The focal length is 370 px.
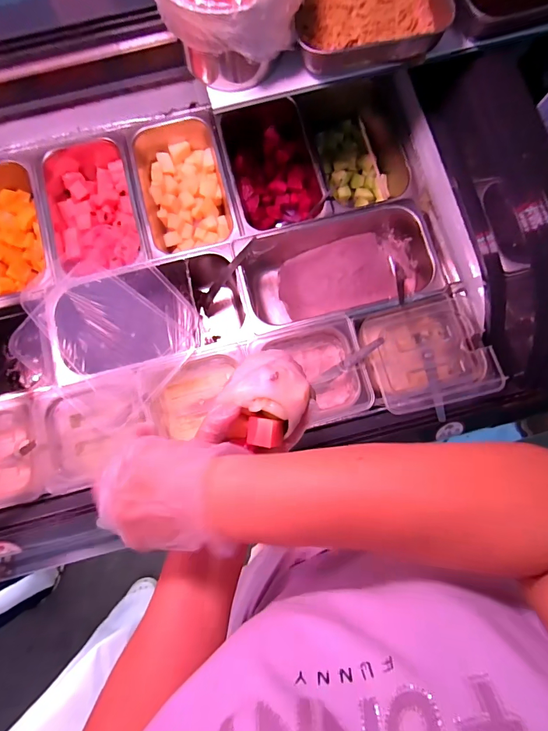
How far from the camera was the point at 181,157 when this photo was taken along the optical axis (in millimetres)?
715

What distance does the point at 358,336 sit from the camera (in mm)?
611

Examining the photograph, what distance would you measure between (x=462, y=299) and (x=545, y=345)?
0.140 metres

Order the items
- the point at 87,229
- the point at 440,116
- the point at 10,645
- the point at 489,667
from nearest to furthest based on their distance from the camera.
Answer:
the point at 489,667, the point at 440,116, the point at 87,229, the point at 10,645

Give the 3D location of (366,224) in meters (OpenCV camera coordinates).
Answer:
(0.162, -0.245, 0.647)

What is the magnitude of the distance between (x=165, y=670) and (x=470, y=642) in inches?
9.27

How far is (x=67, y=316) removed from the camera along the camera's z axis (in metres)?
0.616

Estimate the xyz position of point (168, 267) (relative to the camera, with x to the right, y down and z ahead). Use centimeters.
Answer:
(-17.7, -16.5, 62.4)

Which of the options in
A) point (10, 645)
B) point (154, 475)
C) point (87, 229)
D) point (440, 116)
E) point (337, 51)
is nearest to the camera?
point (154, 475)

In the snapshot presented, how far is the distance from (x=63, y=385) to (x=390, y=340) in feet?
1.758

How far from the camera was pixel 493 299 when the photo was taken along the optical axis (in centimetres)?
56.8

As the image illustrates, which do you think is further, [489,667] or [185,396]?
[185,396]

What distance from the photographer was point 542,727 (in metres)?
0.162

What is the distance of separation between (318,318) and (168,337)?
244 mm

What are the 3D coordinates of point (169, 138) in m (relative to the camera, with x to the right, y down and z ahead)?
(-0.196, -0.428, 0.701)

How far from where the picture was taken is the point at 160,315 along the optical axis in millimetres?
604

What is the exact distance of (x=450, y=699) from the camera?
0.602ft

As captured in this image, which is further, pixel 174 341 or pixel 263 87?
pixel 174 341

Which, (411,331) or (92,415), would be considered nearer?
(92,415)

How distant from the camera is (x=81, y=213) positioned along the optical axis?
0.679 m

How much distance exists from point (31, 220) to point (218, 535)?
2.322 ft

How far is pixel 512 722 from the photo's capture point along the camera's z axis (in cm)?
16.8

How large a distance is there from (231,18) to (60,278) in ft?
1.479
